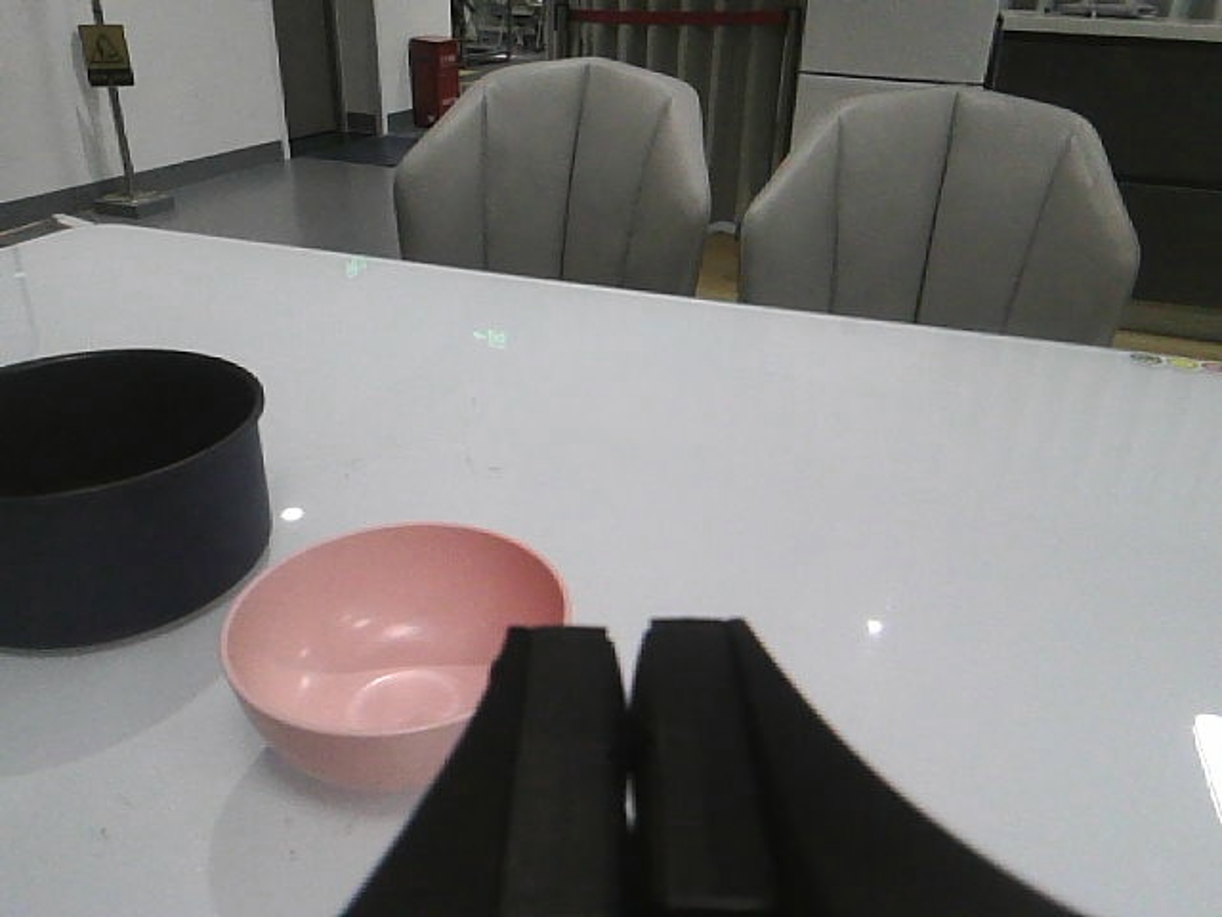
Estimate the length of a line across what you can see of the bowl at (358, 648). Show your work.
True span ≈ 12.8 cm
Edge pixels: (278, 753), (470, 527)
Span in the image = sqrt((470 - 278)^2 + (753 - 527)^2) = 297 px
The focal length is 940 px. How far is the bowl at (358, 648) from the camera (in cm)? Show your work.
Distance = focal length * true span / span in the image = 940 * 12.8 / 297 = 40.5 cm
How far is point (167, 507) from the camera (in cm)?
41.7
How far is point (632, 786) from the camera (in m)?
0.098
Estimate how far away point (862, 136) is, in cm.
123.8
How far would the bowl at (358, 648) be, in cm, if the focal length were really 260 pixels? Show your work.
Distance = focal length * true span / span in the image = 260 * 12.8 / 297 = 11.2 cm
